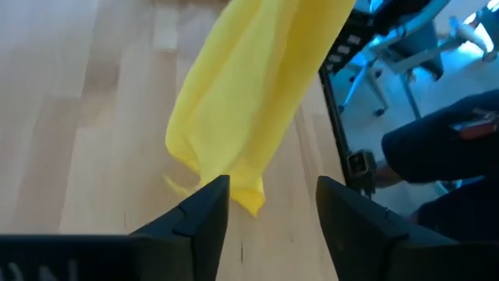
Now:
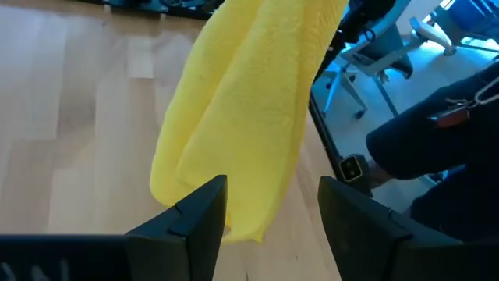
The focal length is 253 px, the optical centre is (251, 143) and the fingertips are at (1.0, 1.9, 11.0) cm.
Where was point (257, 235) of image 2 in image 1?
[252, 207]
